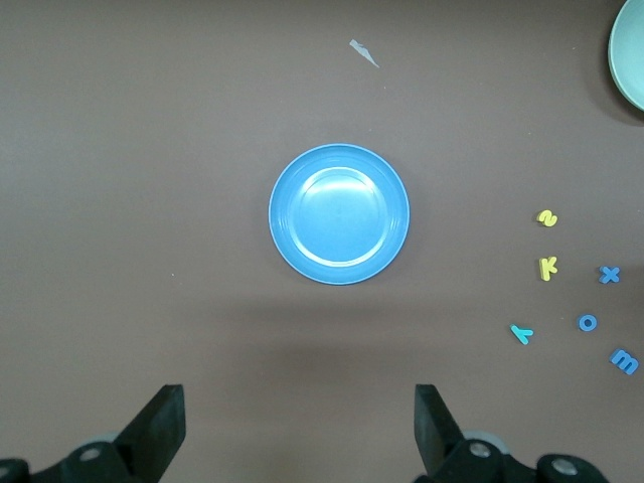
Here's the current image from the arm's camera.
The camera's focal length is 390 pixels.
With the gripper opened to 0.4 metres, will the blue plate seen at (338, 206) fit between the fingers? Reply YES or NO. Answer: YES
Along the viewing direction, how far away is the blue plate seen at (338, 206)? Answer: 0.561 metres from the camera.
